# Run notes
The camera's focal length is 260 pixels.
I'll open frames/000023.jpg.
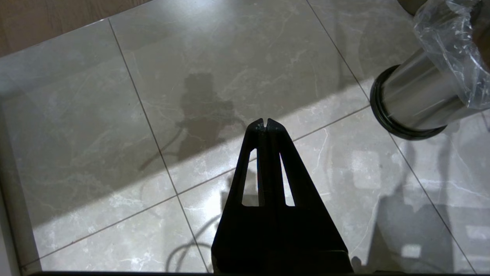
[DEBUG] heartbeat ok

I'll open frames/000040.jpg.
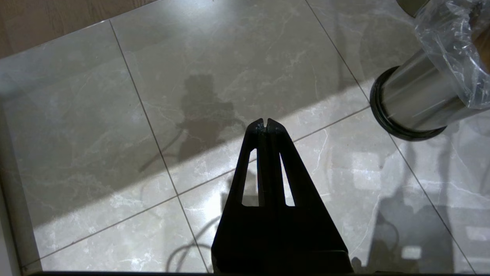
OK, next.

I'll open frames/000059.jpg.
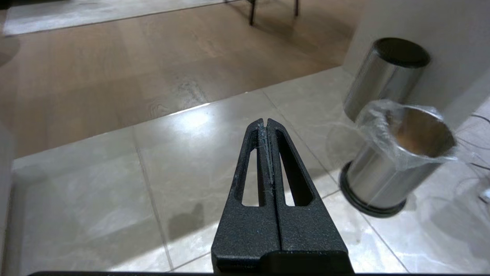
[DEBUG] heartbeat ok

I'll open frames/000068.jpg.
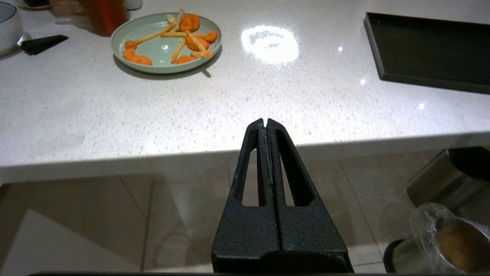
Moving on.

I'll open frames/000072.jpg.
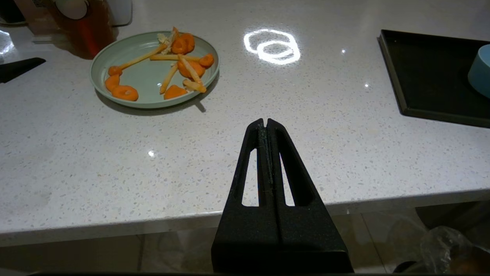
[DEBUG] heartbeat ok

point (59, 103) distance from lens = 0.375 m
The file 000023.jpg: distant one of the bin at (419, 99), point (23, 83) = point (23, 83)
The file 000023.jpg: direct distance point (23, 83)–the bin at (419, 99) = 1.086 m
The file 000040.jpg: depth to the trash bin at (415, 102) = 0.624 m
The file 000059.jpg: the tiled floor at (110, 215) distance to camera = 0.805 m
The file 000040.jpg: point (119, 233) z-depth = 0.654 m
